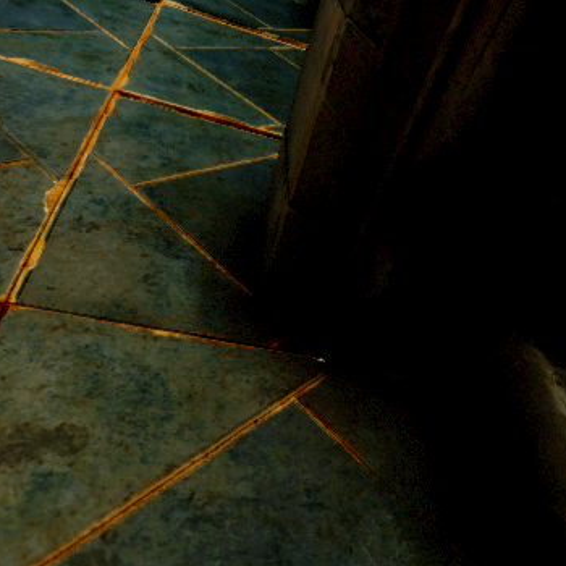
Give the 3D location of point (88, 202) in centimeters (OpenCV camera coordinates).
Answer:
(-49, -19, 139)

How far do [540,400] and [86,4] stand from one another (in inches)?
98.0

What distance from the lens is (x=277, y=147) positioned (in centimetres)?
195

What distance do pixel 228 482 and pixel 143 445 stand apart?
160mm

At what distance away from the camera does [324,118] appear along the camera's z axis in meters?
0.95

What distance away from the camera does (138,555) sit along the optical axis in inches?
28.3

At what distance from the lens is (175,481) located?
826 mm

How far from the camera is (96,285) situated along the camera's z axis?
3.84 ft

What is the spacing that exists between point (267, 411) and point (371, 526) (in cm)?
29

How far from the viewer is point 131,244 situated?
1.31 meters

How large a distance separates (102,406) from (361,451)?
0.49 metres

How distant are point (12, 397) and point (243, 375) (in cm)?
41

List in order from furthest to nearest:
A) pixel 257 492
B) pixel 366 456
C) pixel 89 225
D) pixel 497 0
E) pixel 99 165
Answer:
1. pixel 99 165
2. pixel 89 225
3. pixel 366 456
4. pixel 257 492
5. pixel 497 0

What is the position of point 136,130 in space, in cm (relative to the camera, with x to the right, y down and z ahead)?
(-46, -46, 176)

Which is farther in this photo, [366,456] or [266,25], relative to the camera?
[266,25]

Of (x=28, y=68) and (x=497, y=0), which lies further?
(x=28, y=68)

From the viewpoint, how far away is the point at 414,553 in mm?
827

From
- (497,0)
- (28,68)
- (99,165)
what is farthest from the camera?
(28,68)

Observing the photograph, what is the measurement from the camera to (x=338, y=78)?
0.91 metres

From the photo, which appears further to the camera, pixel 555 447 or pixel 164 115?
pixel 164 115

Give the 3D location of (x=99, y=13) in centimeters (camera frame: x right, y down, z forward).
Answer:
(-77, -110, 244)

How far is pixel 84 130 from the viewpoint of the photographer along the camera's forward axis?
164cm

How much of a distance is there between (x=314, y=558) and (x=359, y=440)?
0.27 metres
